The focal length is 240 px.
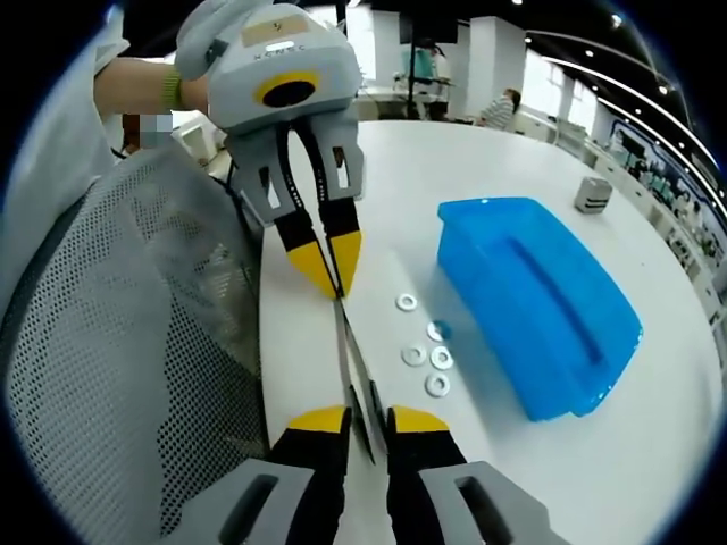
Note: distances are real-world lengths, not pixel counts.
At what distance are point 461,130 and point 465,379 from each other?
71.0 cm

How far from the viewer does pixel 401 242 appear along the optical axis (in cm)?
21.5

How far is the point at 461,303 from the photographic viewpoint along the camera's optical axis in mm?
171

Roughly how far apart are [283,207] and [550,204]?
15.22 inches

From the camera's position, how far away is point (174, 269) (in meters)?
0.13

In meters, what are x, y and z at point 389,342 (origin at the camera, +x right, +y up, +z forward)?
(0.014, -0.034, 0.154)

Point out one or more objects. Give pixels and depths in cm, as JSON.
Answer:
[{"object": "blue container", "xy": [535, 295], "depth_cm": 17.1}]

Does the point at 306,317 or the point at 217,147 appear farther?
the point at 217,147

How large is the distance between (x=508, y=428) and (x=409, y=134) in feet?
1.88

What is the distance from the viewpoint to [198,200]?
0.16m

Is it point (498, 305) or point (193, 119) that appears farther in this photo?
point (193, 119)

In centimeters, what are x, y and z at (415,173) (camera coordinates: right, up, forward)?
(7.0, 17.1, 31.5)

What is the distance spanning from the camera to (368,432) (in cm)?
11.8

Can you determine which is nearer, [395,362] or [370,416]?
[370,416]

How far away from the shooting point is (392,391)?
13.3cm

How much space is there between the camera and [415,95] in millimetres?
1465

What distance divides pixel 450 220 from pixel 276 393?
6.31 inches

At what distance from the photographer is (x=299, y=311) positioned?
6.68 inches
